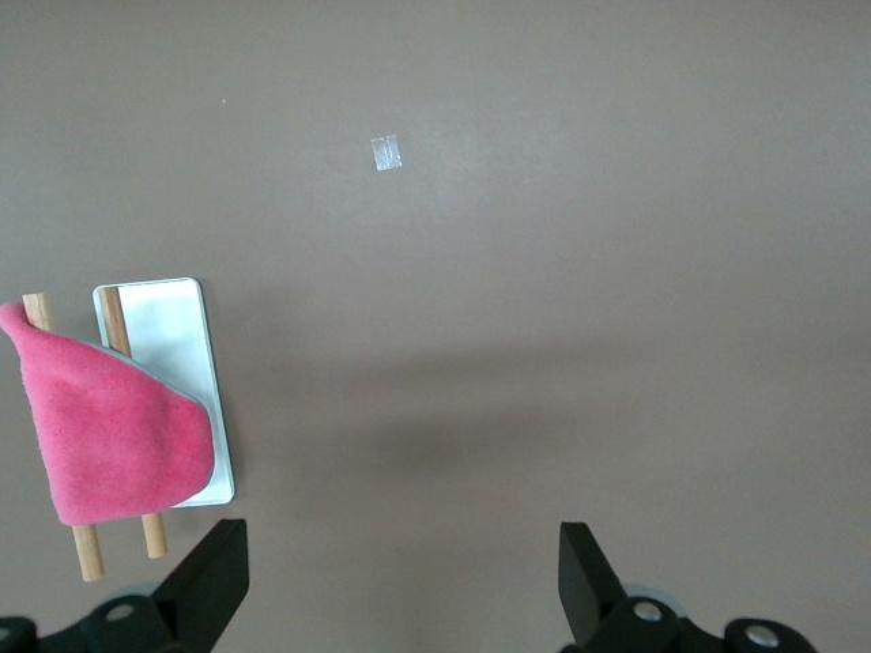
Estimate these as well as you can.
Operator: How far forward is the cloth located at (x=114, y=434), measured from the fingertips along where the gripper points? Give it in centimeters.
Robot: 25.4 centimeters
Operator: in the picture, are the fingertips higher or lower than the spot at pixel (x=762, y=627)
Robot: Higher
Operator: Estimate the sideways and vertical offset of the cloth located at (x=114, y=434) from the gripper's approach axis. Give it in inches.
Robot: Left 9.9 inches, down 1.7 inches
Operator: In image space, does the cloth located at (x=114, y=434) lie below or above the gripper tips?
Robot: Above
